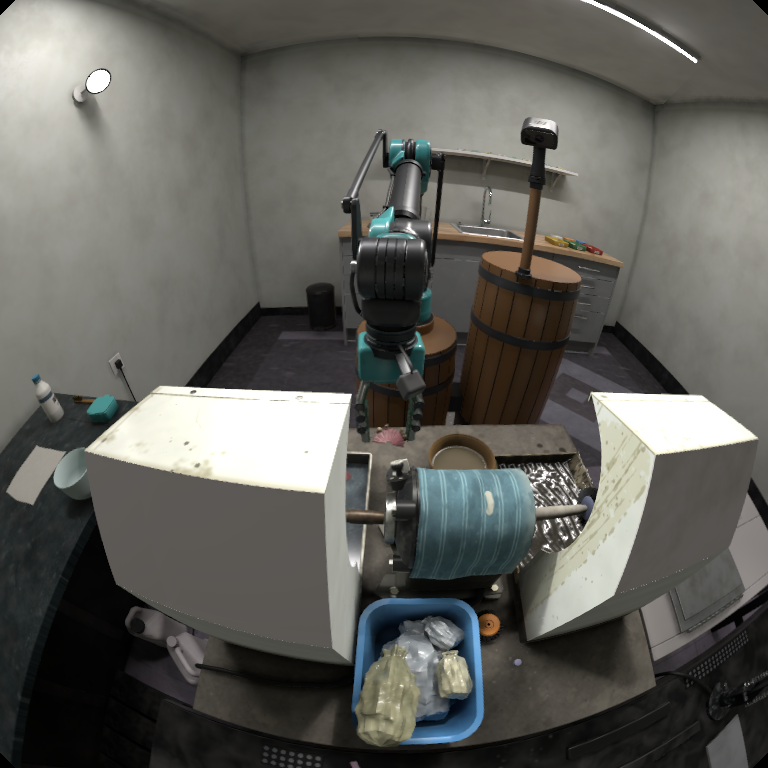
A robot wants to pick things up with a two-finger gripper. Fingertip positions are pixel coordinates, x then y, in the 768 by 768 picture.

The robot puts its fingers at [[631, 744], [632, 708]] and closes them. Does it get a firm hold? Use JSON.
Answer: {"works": true}

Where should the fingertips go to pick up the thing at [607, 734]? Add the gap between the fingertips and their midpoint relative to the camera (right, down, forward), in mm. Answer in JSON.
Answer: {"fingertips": [[620, 719], [623, 744]], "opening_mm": 48, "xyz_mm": [343, 501, 160]}

